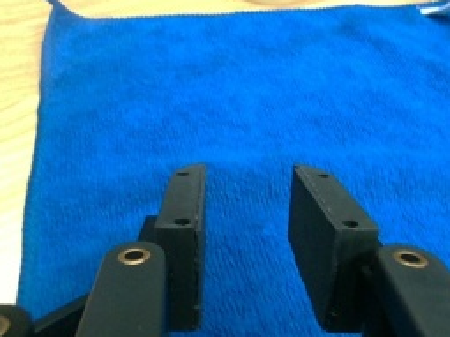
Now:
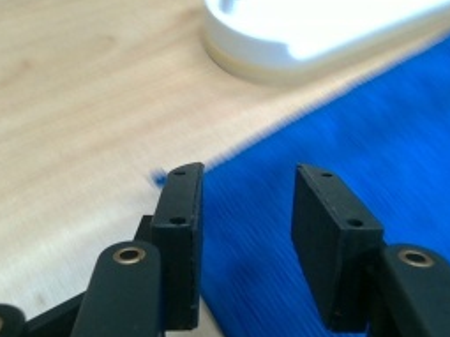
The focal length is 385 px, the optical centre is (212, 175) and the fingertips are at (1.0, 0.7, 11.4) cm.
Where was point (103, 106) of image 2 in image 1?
[144, 9]
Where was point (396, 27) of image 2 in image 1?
out of view
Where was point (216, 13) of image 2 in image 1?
out of view
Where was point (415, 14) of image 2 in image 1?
out of view
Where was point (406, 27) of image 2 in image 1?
out of view
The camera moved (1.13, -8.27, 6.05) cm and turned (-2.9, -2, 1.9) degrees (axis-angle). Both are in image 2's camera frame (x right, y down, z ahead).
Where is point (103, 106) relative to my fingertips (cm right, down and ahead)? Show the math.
In image 1: (144, 9)
Lens distortion: small
Without the rotation = (144, 9) rotated by (2.9, 2, -1.9) degrees = (150, -11)
Parallax in y = -11 - 106 = -117 px
Pixels from centre = -11 - 175 = -186 px
Depth = (focal length · move down - pixels from centre · move ahead) / parallax = (385 · (-8.27) - (-186) · 6.05) / (-117) = (-3183.95 - (-1125.3)) / (-117) = -2058.65 / (-117) = 17.6 cm
Right of the camera = (x - centre x) · depth / focal length = (103 - 212) · 17.6 / 385 = -5.0 cm
Down from the camera = (y - centre y) · depth / focal length = (106 - 175) · 17.6 / 385 = -3.2 cm
From the fingertips = (right, down, depth) - fingertips = (-5.0, -3.2, 17.6) - (1.0, 0.7, 11.4) = (-6.0, -3.9, 6.2) cm
Between the fingers? no
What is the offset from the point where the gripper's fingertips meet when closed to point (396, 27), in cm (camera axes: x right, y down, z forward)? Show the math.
In image 1: out of view, so can't triangulate
Depth by eye ≈ 19.5 cm
Right of the camera = (x - centre x) · depth / focal length = (396 - 212) · 19.5 / 385 = 9.3 cm
Down from the camera = (y - centre y) · depth / focal length = (27 - 175) · 19.5 / 385 = -7.5 cm
From the fingertips = (right, down, depth) - fingertips = (9.3, -7.5, 19.5) - (1.0, 0.7, 11.4) = (8.3, -8.2, 8.1) cm
Between the fingers? no
